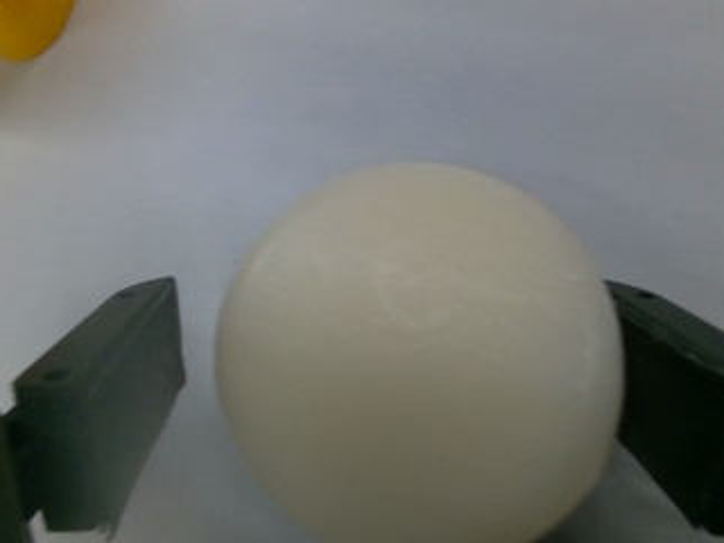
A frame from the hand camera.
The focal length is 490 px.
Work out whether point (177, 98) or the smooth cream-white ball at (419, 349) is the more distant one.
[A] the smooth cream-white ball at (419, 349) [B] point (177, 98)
[B] point (177, 98)
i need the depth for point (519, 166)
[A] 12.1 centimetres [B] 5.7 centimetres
[A] 12.1 centimetres
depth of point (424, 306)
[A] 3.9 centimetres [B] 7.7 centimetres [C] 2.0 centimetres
[B] 7.7 centimetres
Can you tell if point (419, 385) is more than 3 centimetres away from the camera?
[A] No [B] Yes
[B] Yes
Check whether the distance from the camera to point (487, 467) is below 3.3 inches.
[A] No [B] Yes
[B] Yes
